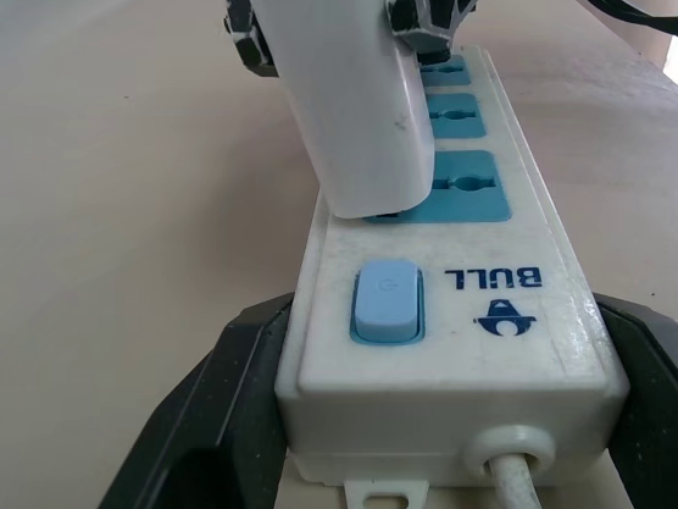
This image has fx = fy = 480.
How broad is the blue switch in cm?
1.2 centimetres
